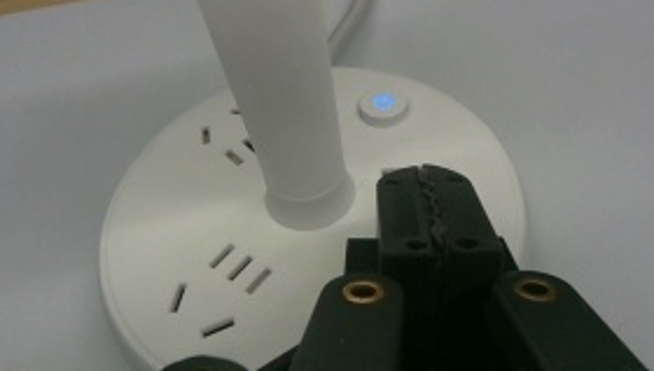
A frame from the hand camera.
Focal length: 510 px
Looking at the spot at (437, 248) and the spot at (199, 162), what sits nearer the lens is the spot at (437, 248).
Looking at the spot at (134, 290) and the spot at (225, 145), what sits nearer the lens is the spot at (134, 290).
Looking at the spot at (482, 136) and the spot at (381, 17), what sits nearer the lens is the spot at (482, 136).
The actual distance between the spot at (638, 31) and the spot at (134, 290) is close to 22.7 cm.
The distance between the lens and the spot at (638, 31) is 21.6 cm.
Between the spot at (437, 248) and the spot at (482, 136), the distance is 8.1 cm.
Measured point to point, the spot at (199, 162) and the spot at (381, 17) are 13.4 cm apart.
